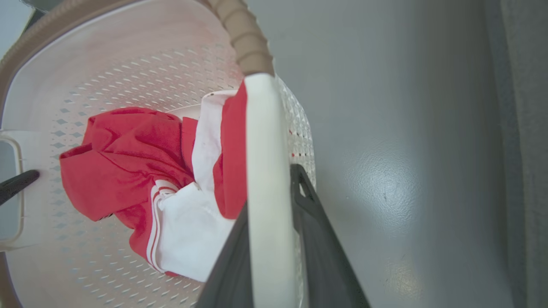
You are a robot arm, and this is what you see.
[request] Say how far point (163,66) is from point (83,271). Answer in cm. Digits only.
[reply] 21.7
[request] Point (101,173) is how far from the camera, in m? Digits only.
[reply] 0.179
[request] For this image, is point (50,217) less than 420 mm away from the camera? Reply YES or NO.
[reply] YES
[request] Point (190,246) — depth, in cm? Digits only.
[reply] 17.5
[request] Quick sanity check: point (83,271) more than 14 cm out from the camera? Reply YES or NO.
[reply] YES
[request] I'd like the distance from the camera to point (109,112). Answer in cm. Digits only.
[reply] 19.7
